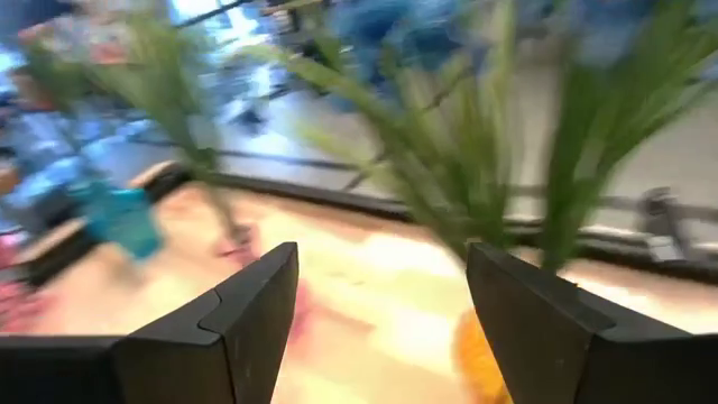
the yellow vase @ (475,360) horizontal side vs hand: right
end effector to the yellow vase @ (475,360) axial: 5.2 cm
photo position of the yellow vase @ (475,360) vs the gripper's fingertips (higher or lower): lower
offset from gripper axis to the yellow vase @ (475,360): 5.1 cm right / 9.1 cm down
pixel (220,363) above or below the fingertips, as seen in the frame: below
